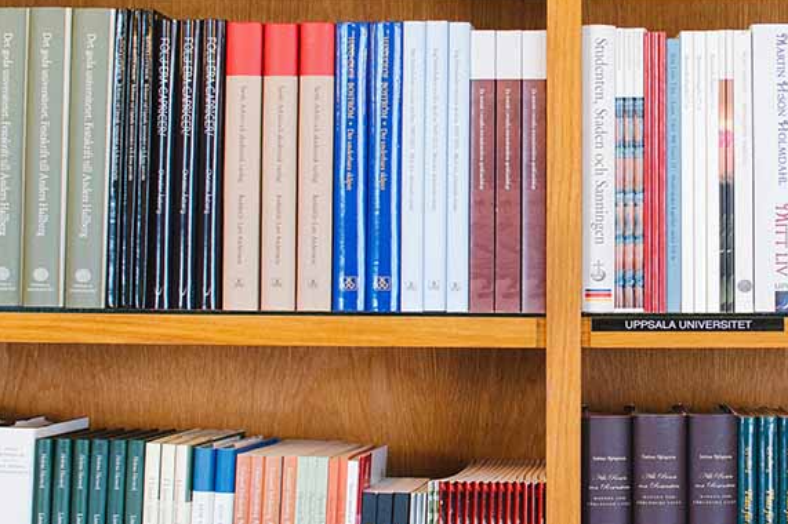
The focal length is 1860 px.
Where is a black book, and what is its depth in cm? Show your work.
Pixel: (162, 160)
Opposite edges: (158, 308), (167, 18)
Apparent size = √((167 − 158)² + (308 − 18)²) = 290 px
True size ≈ 24.1 cm
Distance from the camera = focal length × true size / apparent size = 1860 × 24.1 / 290 = 154.6 cm
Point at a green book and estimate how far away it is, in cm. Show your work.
Pixel: (4, 156)
Opposite edges: (0, 304), (7, 8)
Apparent size = √((7 − 0)² + (304 − 8)²) = 296 px
True size ≈ 24.4 cm
Distance from the camera = focal length × true size / apparent size = 1860 × 24.4 / 296 = 153.3 cm
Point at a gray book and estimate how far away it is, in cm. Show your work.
Pixel: (46, 153)
Opposite edges: (43, 304), (50, 8)
Apparent size = √((50 − 43)² + (304 − 8)²) = 296 px
True size ≈ 24.4 cm
Distance from the camera = focal length × true size / apparent size = 1860 × 24.4 / 296 = 153.3 cm
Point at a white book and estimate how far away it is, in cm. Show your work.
Pixel: (601, 167)
Opposite edges: (601, 26), (601, 312)
Apparent size = 312 − 26 = 286 px
True size ≈ 23.6 cm
Distance from the camera = focal length × true size / apparent size = 1860 × 23.6 / 286 = 153.5 cm
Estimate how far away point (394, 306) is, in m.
1.531
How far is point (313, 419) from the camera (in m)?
1.728
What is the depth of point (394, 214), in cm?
153.1
